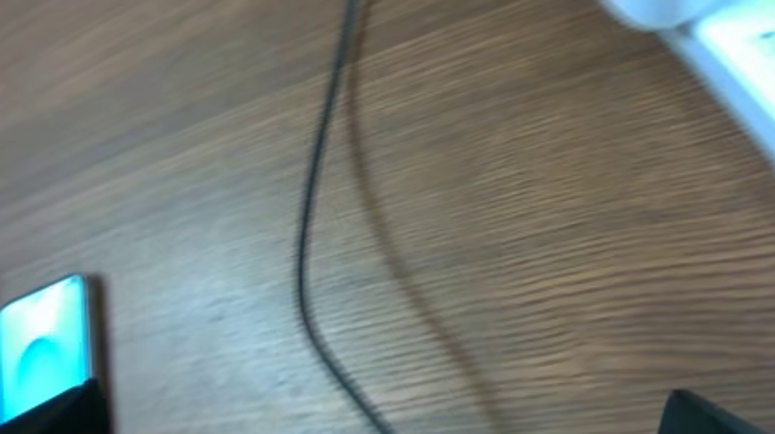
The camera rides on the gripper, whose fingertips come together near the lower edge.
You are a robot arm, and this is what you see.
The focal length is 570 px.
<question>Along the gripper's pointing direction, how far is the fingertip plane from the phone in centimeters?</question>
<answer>16.8 cm from the fingertips.</answer>
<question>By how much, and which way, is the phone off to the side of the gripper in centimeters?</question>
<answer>17.4 cm to the left or so.</answer>
